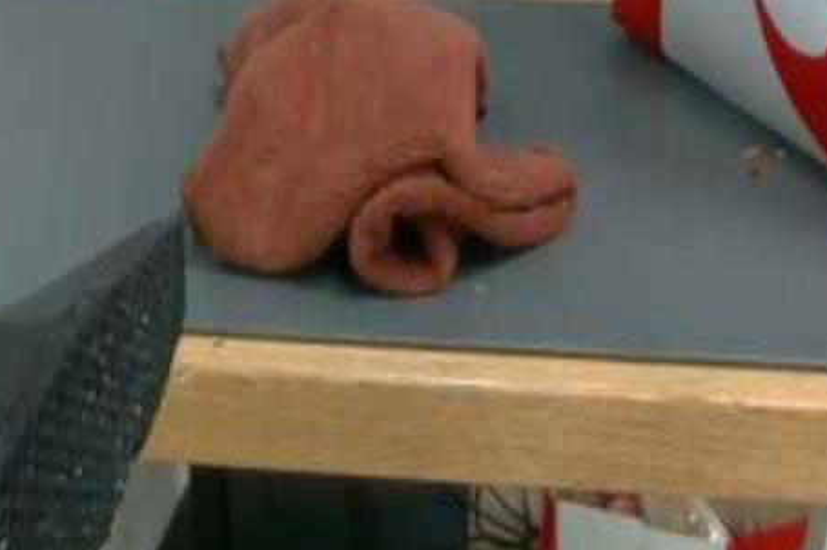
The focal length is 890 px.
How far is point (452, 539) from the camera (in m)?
1.26
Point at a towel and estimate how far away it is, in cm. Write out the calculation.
Position in the image: (350, 141)
Edges: (224, 111), (577, 186)
Apparent size = sqrt((577 - 224)**2 + (186 - 111)**2) = 361 px
Actual size ~ 11.2 cm
Depth = focal length * actual size / apparent size = 890 * 11.2 / 361 = 27.6 cm
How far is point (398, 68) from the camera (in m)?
0.27
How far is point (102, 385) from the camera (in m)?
0.10
